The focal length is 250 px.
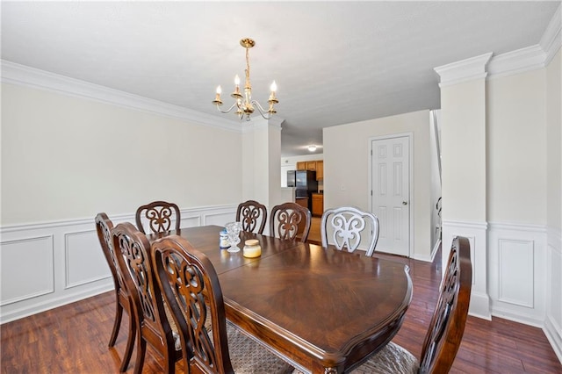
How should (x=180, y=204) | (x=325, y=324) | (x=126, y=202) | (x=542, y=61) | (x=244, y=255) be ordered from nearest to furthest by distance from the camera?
(x=325, y=324) → (x=244, y=255) → (x=542, y=61) → (x=126, y=202) → (x=180, y=204)

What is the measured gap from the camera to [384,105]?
3387 mm

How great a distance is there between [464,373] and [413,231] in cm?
247

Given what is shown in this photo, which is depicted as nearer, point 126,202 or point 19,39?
point 19,39

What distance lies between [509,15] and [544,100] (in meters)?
0.94

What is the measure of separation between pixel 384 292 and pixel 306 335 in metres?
0.48

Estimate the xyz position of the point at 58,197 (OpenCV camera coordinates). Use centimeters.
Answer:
(-226, 10, 251)

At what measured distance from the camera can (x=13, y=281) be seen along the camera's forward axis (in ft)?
7.38

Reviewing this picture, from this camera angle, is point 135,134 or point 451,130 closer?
point 451,130

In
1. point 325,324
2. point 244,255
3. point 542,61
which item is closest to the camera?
point 325,324

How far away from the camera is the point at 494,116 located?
2227mm

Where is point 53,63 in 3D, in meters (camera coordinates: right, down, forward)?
(-2.02, -1.09, 2.19)

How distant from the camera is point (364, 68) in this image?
2301mm

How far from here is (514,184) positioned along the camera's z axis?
84.9 inches

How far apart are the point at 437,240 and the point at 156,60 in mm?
5103

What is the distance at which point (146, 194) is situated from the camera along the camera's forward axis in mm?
3197

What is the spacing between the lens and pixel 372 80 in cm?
256

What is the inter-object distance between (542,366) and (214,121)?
14.0 feet

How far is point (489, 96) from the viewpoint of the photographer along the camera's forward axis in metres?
2.25

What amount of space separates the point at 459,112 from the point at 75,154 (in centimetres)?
386

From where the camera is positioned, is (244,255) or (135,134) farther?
(135,134)

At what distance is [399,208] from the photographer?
3961 millimetres

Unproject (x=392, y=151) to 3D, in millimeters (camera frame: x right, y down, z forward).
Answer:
(1803, -573, 3980)
